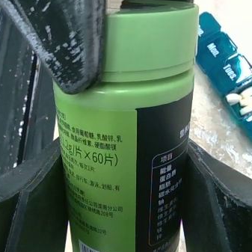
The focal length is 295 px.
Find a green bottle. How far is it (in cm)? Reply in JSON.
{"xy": [108, 182], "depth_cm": 9.4}
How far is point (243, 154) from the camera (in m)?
0.28
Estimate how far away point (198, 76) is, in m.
0.31
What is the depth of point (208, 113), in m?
0.30
